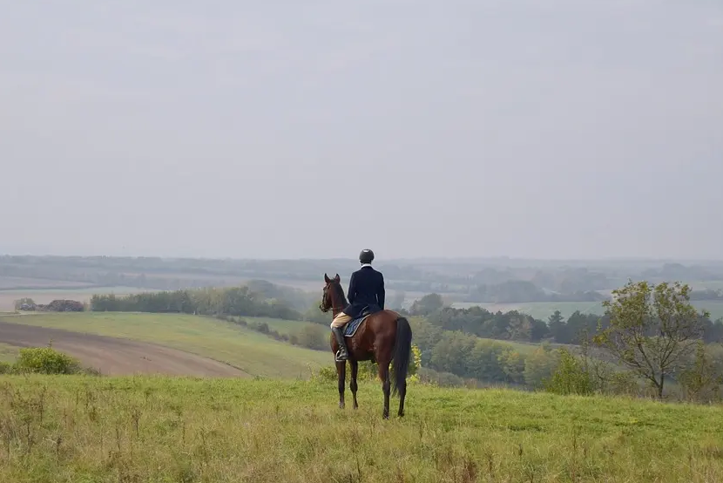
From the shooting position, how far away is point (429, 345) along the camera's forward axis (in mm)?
71640

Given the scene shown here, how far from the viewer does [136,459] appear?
29.9ft

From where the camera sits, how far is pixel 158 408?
46.7 ft

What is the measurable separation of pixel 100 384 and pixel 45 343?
31541 mm

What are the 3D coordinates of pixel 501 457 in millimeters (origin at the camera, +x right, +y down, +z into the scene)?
(1982, 3062, 9363)

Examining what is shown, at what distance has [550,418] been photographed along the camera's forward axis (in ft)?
46.4

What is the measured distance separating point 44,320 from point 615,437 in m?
64.6

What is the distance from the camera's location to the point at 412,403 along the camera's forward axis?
627 inches

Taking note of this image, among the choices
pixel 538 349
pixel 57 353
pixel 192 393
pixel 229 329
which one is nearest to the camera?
pixel 192 393

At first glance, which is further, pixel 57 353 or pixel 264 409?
pixel 57 353

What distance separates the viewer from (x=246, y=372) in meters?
50.3

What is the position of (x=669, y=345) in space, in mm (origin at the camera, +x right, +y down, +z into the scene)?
(13101, 4438, 28276)

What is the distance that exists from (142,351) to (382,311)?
40156mm

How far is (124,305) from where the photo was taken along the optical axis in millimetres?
78602

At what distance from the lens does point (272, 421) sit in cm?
1212

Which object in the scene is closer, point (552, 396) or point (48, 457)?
point (48, 457)

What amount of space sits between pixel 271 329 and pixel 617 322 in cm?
5430

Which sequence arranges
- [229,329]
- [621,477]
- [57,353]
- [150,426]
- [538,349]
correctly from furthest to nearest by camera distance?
[229,329], [538,349], [57,353], [150,426], [621,477]

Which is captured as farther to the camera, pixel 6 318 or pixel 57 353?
pixel 6 318

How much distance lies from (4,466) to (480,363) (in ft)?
196

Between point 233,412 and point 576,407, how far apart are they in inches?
319

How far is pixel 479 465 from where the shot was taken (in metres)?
8.91

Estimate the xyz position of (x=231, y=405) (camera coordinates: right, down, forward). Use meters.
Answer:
(-3.01, 3.79, 15.07)
